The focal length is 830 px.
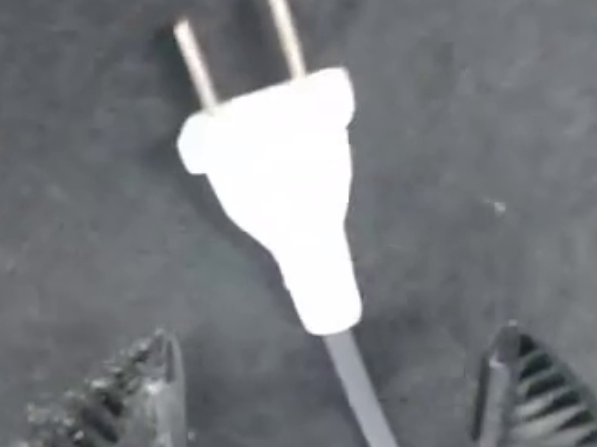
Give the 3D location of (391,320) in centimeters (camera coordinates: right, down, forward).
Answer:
(1.5, 1.6, 13.9)

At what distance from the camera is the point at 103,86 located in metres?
0.118

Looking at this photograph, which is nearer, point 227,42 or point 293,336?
point 227,42

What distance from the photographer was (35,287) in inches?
5.16

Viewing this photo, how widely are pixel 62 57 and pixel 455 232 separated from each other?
0.065 metres

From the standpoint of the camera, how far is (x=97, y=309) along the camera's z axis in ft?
0.438

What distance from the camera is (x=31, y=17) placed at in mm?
113

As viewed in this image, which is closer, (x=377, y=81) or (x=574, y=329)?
(x=377, y=81)

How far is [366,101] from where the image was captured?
0.401 feet

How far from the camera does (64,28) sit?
4.50 inches

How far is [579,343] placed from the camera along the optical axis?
14.4cm

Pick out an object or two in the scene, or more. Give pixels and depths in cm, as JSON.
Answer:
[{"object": "plug", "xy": [271, 172], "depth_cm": 11.1}]

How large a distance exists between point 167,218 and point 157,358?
22 millimetres

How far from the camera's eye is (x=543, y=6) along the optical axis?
118mm

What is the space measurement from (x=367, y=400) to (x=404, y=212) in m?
0.036

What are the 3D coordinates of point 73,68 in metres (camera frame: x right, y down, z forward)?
(-0.032, -0.022, 0.117)

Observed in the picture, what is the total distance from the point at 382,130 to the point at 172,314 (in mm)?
45
